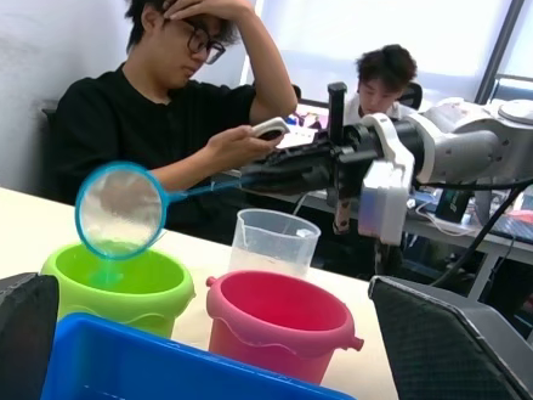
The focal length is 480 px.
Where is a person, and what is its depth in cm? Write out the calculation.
Location: (165, 107)
Endpoints: (65, 91), (284, 66)
Size in the image = sqrt((284 - 65)**2 + (91 - 66)**2) = 220 px
Physical size ~ 42.9 cm
Distance from the camera = focal length * physical size / size in the image = 480 * 42.9 / 220 = 93.6 cm
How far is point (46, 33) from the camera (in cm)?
91.8
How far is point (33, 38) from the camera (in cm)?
88.0
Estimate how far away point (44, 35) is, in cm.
91.1
